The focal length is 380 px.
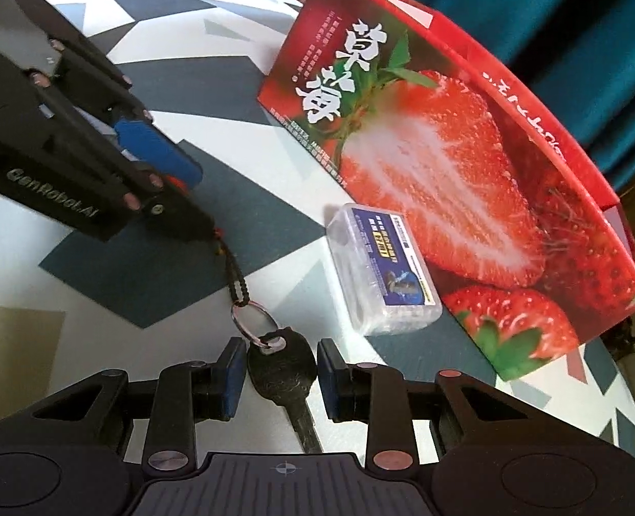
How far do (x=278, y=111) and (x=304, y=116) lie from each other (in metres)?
0.026

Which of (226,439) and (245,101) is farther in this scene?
(245,101)

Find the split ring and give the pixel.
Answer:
(255, 323)

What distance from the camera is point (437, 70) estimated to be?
19.9 centimetres

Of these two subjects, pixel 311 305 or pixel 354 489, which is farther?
pixel 311 305

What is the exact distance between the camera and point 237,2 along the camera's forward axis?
423 millimetres

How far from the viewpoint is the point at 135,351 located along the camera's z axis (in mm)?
146

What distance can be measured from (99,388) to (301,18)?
0.262 metres

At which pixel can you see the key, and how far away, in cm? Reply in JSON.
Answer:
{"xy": [282, 369], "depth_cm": 15.0}

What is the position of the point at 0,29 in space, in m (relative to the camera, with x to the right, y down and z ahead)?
(-0.110, -0.083, 0.082)

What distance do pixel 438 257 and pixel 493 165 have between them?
0.242 ft

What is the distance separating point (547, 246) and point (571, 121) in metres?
0.303

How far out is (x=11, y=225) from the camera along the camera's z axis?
5.55 inches

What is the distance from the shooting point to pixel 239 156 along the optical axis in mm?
245

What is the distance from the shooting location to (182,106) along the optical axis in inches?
9.77

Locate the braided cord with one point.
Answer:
[236,275]

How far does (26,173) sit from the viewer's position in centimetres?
8.1

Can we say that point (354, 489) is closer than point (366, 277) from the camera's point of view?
Yes

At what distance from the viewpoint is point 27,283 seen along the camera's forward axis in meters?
0.133

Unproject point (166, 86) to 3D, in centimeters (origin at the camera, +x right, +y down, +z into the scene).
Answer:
(-11.2, -13.0, 25.3)
